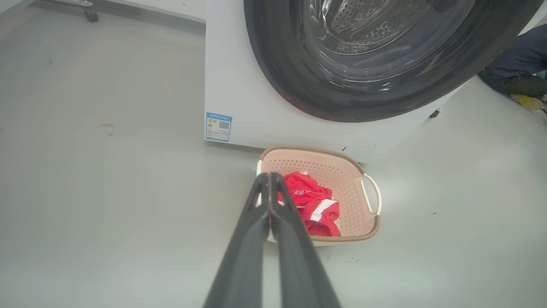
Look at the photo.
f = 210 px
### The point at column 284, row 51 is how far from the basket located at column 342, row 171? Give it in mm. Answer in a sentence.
It comes to 364 millimetres.

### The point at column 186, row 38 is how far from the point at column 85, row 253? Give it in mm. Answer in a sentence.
It comes to 962 millimetres.

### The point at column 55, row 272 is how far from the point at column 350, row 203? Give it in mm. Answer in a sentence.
It comes to 687 millimetres.

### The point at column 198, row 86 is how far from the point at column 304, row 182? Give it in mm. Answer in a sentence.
It comes to 560 millimetres.

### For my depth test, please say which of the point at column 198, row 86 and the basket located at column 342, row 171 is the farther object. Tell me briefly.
The point at column 198, row 86, by depth.

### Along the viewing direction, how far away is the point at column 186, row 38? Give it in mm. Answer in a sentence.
That's 972 millimetres.

